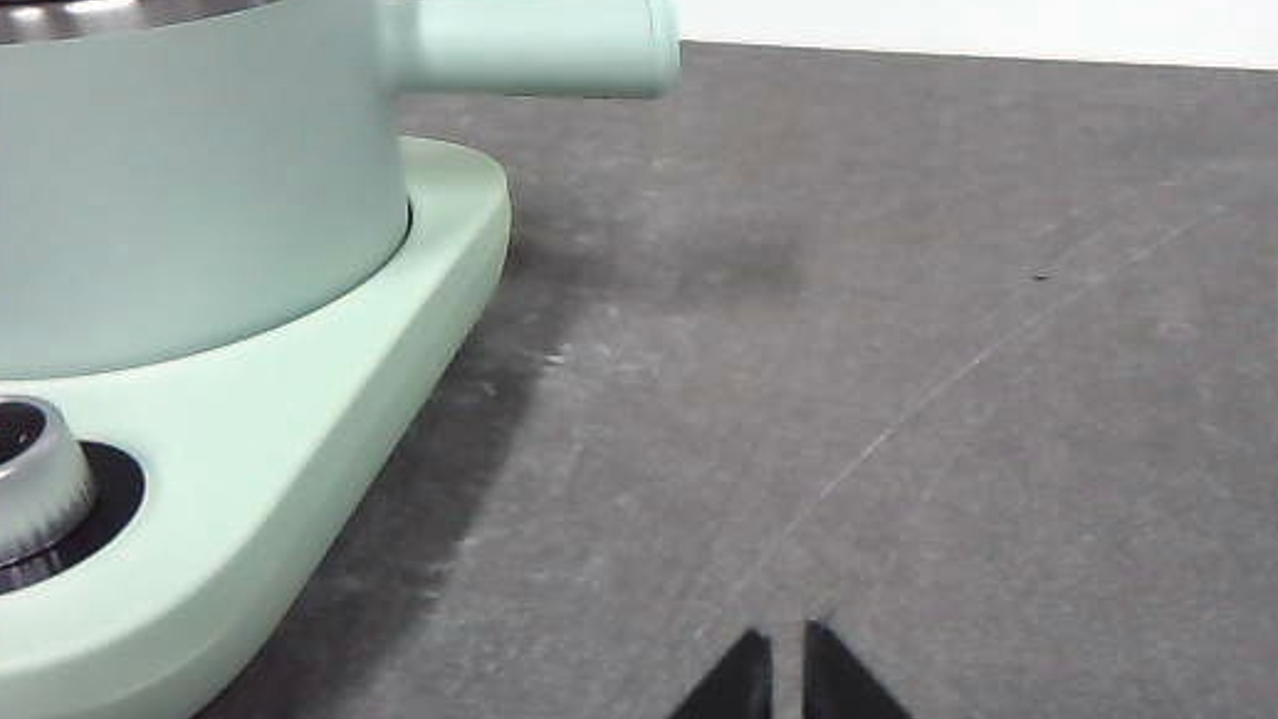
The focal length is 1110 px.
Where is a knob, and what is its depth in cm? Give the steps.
Position in the image: (33, 490)
Opposite edges: (33, 399), (33, 554)
Apparent size = 554 - 399 = 155 px
Physical size ~ 3.2 cm
Depth = focal length * physical size / apparent size = 1110 * 3.2 / 155 = 22.9 cm
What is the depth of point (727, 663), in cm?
11.0
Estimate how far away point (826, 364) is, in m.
0.389
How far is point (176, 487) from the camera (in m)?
0.238
